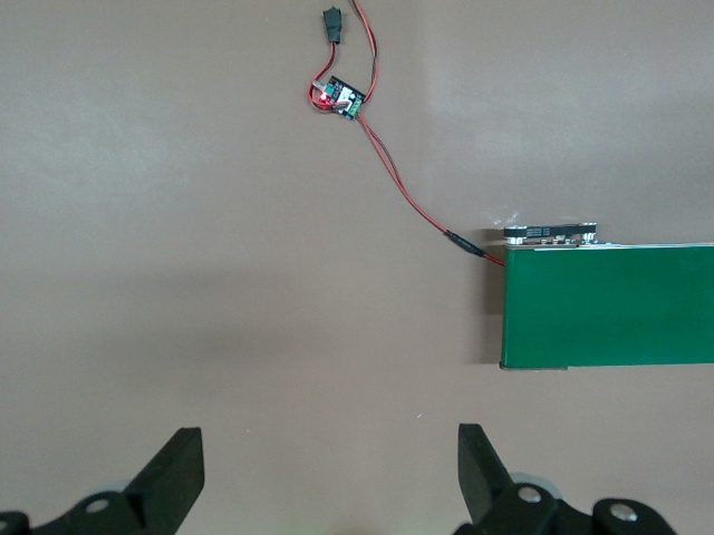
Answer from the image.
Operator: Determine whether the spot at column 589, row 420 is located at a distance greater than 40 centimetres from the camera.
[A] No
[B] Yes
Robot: [B] Yes
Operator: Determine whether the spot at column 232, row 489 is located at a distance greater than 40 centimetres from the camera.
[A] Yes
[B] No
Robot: [A] Yes
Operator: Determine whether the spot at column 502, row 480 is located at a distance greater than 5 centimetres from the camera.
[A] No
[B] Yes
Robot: [B] Yes
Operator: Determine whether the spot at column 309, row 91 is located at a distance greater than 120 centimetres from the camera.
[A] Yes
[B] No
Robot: [B] No
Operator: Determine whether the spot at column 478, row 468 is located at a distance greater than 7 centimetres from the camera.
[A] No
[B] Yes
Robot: [B] Yes
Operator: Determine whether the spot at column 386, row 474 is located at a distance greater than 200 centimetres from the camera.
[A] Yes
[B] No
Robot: [B] No
